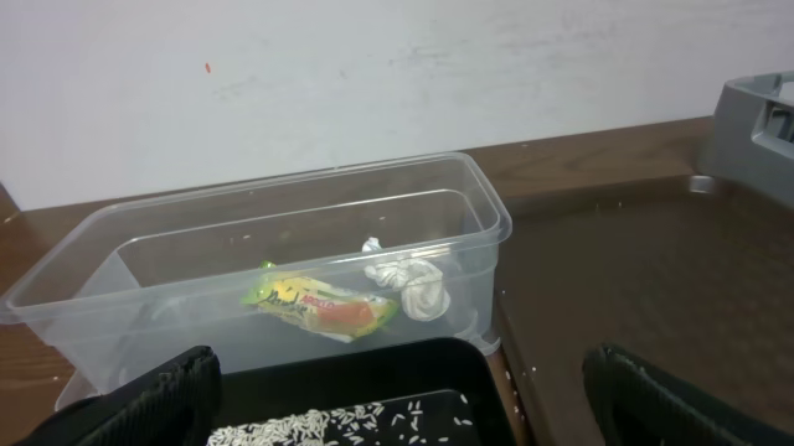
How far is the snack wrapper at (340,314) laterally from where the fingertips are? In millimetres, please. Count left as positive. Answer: 38
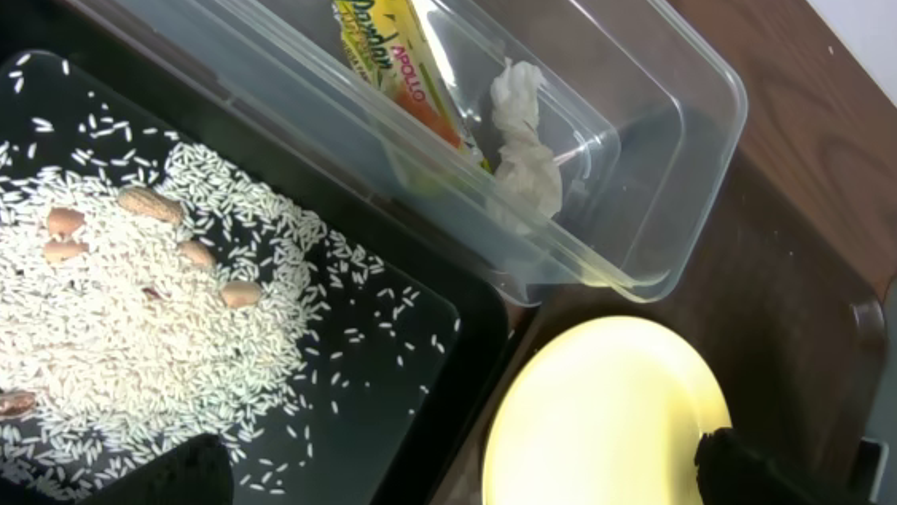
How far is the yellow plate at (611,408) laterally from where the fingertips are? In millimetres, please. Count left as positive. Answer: -98
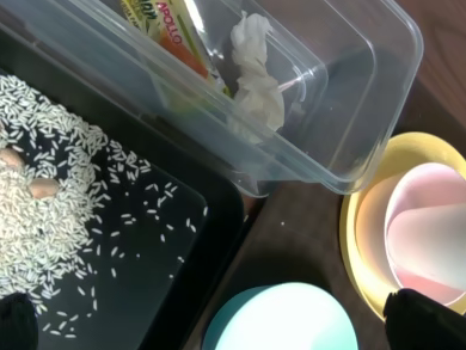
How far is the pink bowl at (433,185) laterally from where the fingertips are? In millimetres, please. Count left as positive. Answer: -199
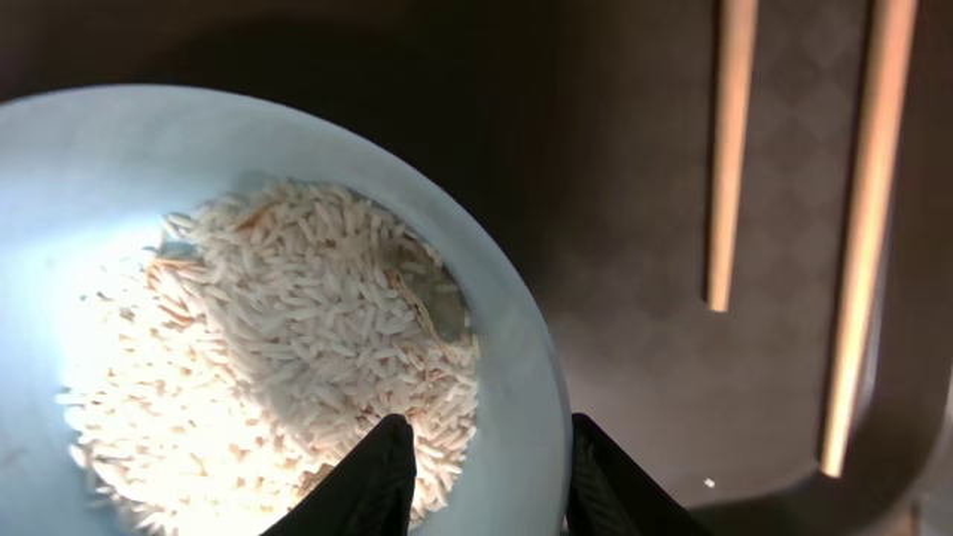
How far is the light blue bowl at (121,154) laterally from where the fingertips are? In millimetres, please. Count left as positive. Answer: 62
